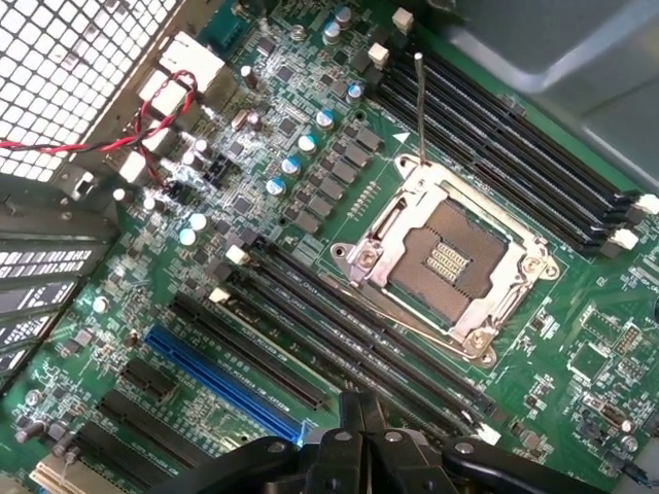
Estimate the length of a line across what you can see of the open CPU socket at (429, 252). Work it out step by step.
Real span ≈ 8.4 cm
Endpoints: (379, 216), (512, 313)
Span in the image = √((512 - 379)² + (313 - 216)²) = 165 px
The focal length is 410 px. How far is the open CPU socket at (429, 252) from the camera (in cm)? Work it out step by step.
Depth = focal length · real span / span in the image = 410 · 8.4 / 165 = 20.9 cm
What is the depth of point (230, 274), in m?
0.188
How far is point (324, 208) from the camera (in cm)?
20.1
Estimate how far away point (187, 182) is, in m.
0.206
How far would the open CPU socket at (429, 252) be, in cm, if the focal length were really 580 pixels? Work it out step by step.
Depth = focal length · real span / span in the image = 580 · 8.4 / 165 = 29.5 cm
